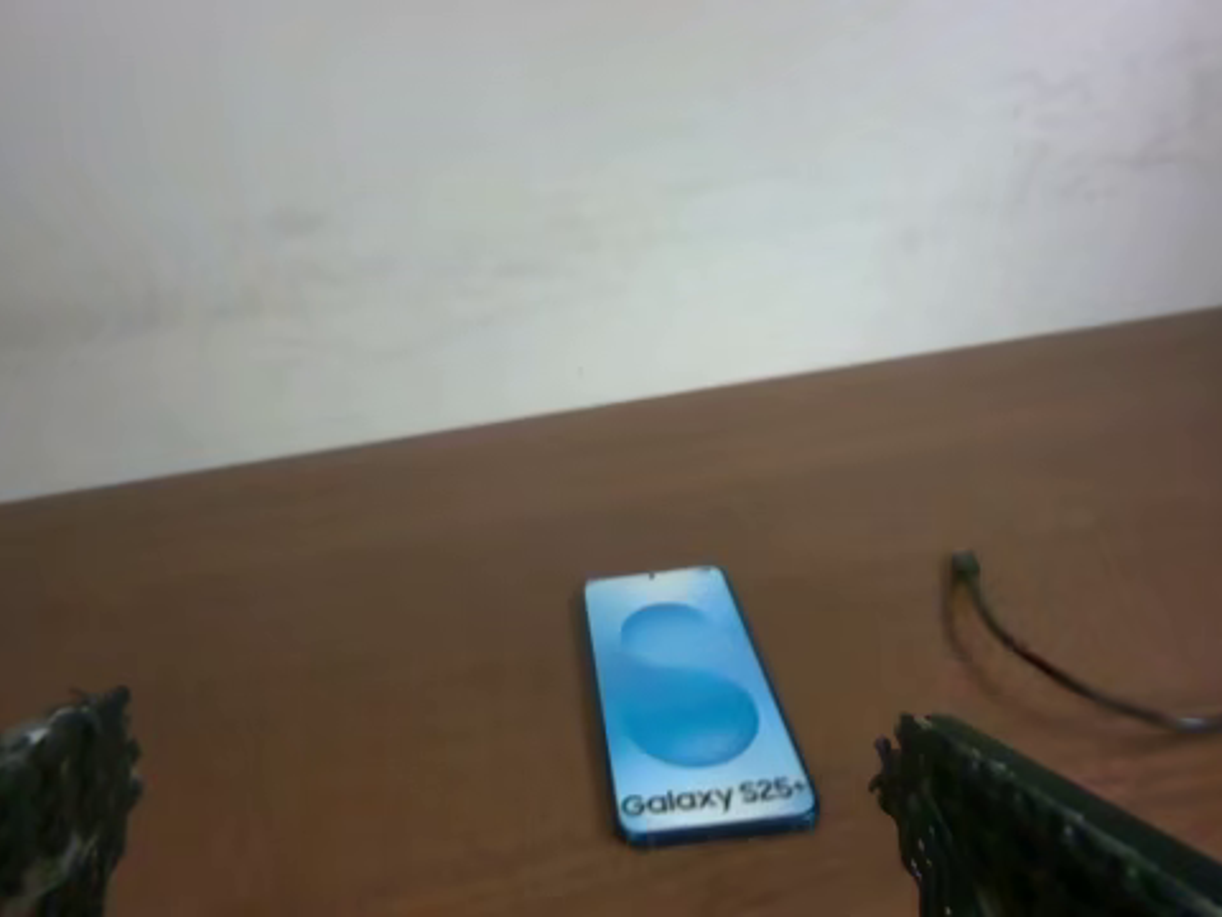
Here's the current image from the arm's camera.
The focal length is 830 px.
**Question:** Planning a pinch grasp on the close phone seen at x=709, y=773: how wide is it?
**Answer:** 7.5 cm

